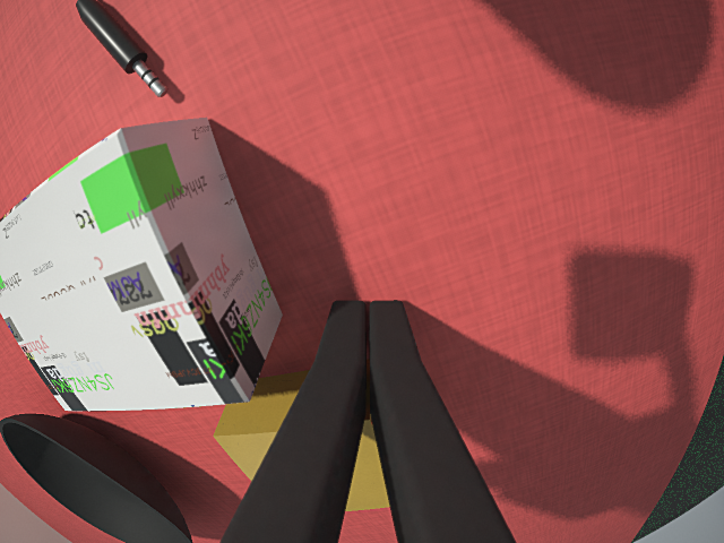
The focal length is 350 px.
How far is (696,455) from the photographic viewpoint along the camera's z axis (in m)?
1.41

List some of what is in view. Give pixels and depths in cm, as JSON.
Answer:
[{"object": "plug", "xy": [119, 43], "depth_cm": 6.5}, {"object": "box", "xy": [138, 276], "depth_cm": 5.9}, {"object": "bowl", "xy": [89, 484], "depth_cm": 16.8}]

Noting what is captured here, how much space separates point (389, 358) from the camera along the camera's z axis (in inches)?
3.06

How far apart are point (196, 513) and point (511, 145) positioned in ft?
0.88

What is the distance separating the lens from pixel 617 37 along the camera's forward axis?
2.64 inches

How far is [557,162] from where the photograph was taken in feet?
0.28

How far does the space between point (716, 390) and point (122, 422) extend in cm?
229.7

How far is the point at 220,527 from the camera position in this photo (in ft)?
0.62

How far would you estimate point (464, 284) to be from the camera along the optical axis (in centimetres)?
10.2

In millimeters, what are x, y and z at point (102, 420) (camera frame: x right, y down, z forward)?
(-140, 80, 142)

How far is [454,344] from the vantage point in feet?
0.37

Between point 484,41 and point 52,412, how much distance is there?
0.28m

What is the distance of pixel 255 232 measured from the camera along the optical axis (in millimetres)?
96

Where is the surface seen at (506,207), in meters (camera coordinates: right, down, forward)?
(0.040, -0.018, 0.092)

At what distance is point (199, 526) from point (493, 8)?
0.32 metres
